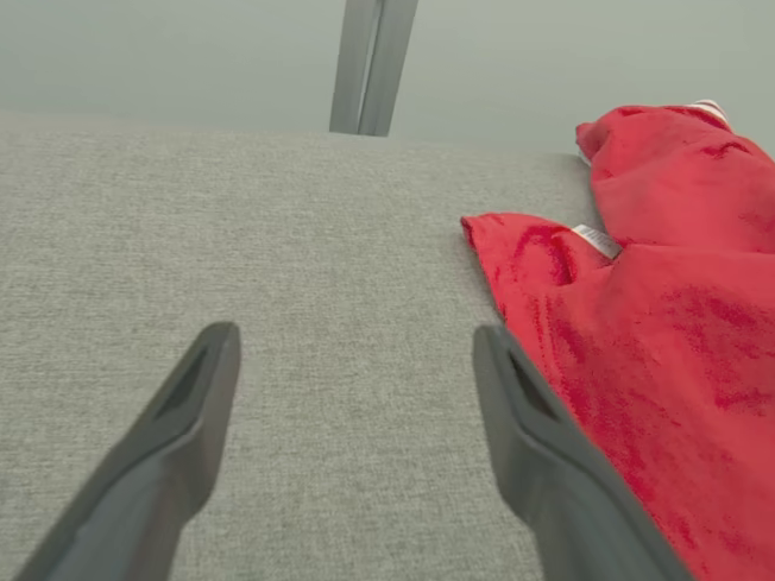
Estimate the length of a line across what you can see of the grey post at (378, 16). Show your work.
Real span: about 7.8 cm
Opposite edges: (343, 11), (412, 21)
Apparent span = sqrt((412 - 343)^2 + (21 - 11)^2) = 70 px
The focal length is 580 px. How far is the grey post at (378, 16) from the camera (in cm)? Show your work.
Depth = focal length * real span / apparent span = 580 * 7.8 / 70 = 64.6 cm
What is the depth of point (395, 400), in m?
0.198
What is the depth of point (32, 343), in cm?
19.4
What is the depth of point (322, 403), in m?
0.193
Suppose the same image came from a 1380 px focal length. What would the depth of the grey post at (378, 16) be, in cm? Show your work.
Depth = focal length * real span / apparent span = 1380 * 7.8 / 70 = 153.8 cm
